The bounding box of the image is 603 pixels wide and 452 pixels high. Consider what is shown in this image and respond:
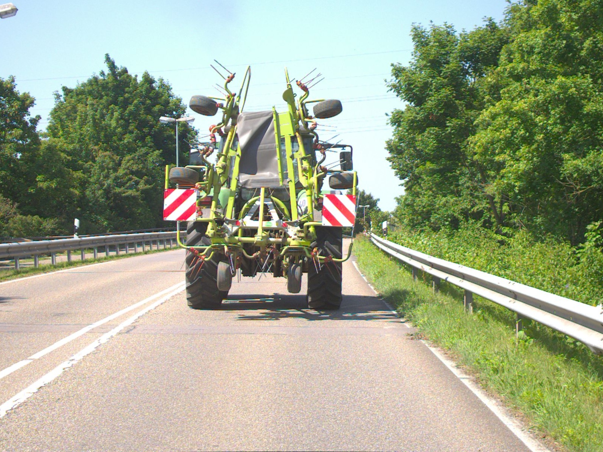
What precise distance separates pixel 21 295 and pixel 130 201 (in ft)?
175

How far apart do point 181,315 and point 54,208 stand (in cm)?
5330

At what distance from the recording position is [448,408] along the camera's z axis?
31.8 feet

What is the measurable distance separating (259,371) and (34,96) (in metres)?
54.4

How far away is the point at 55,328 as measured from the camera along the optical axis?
51.1ft

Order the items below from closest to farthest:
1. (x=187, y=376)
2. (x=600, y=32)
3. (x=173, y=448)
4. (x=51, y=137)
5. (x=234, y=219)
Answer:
(x=173, y=448) < (x=187, y=376) < (x=234, y=219) < (x=600, y=32) < (x=51, y=137)

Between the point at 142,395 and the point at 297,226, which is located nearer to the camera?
the point at 142,395

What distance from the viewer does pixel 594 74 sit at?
1115 inches

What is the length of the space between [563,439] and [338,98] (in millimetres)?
9558

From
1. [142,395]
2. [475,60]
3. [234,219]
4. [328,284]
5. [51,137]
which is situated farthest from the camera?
[51,137]

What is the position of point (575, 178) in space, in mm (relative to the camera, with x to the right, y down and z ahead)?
(6350, -1101, 30037)

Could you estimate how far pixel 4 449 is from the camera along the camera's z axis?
26.2 feet

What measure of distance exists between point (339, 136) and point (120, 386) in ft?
23.1

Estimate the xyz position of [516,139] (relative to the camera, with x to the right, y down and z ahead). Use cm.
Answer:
(467, -187, 2814)

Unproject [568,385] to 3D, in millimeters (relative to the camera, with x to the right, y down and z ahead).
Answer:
(2004, 1188, 9732)

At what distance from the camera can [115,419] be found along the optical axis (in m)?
9.14

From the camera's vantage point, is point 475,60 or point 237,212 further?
point 475,60

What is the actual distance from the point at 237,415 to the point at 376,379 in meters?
2.16

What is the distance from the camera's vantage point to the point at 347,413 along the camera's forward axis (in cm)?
948

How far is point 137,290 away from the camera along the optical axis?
75.1 feet

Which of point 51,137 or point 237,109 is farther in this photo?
point 51,137

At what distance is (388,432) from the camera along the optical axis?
8.70 m

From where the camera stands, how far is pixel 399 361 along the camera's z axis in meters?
12.6
